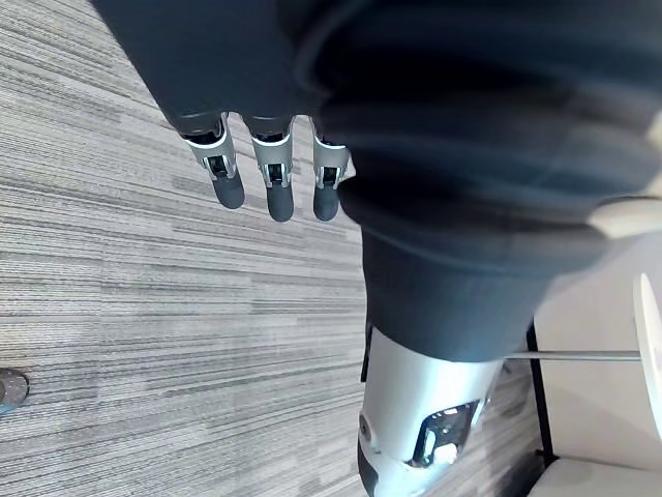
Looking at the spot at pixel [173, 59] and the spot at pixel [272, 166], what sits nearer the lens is the spot at pixel [173, 59].
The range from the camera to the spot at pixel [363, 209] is 7 cm.
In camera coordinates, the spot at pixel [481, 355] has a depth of 8 cm.
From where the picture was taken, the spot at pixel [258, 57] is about 6 cm away.
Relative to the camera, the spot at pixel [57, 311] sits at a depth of 47 cm.
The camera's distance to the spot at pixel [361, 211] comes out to 7 cm.
